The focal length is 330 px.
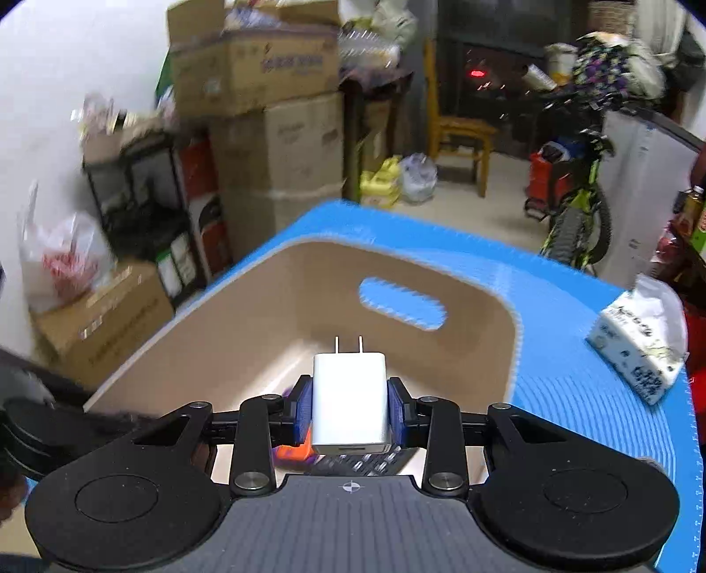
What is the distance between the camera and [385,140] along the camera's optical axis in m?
1.551

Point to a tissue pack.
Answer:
(640, 348)

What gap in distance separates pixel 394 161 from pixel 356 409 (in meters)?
1.696

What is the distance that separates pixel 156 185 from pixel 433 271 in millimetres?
1073

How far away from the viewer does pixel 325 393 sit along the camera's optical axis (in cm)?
12.7

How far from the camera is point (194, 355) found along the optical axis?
0.726 feet

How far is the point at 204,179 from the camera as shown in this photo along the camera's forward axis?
0.946 metres

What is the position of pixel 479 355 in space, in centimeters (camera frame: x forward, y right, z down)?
(24.7, 10.1, 3.7)

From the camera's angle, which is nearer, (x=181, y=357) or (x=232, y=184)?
(x=181, y=357)

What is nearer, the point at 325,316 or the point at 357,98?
the point at 325,316

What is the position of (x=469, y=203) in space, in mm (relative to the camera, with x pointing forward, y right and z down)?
(1728, 666, -601)

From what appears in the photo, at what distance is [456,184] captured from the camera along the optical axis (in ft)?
6.437

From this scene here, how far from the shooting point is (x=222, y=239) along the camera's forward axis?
1.128 meters

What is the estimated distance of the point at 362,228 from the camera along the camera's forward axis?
1.750 ft

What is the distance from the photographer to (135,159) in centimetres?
68.8

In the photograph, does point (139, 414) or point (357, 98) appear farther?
point (357, 98)

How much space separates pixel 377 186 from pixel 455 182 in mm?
895

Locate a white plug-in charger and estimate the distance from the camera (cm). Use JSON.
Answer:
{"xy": [350, 401], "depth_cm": 12.5}

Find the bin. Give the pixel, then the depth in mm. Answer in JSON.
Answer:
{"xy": [247, 318], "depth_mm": 263}

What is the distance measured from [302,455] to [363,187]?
4.346 feet
